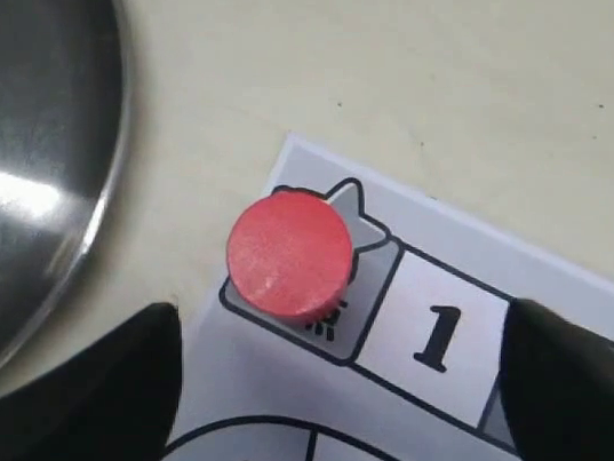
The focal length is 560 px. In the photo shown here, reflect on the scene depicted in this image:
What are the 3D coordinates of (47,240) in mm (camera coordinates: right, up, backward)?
(-92, -3, -204)

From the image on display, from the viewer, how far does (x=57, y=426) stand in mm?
72

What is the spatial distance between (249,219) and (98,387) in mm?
75

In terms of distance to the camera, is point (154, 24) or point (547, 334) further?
point (154, 24)

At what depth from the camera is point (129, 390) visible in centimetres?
9.5

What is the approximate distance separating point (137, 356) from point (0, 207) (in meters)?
0.142

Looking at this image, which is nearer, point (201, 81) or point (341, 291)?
point (341, 291)

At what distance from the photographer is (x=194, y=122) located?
0.715 ft

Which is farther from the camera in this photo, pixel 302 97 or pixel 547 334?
pixel 302 97

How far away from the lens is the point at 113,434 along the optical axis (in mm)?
89

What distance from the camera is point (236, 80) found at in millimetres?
221

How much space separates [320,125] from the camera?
21.6 centimetres

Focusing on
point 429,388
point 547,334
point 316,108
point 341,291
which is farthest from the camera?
point 316,108

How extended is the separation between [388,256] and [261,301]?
7.1cm

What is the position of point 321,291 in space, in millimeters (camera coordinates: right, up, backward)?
(4, -16, -148)

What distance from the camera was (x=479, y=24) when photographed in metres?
0.224

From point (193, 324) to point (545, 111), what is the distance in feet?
0.508

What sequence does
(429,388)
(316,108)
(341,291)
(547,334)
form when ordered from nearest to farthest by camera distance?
(547,334) < (341,291) < (429,388) < (316,108)

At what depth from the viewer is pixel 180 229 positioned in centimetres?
20.9

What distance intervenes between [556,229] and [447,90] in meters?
0.067

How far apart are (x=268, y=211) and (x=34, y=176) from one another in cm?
10.7

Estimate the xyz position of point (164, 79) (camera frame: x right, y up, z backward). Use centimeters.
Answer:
(-5.6, 5.9, -22.2)

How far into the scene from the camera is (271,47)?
0.735 feet
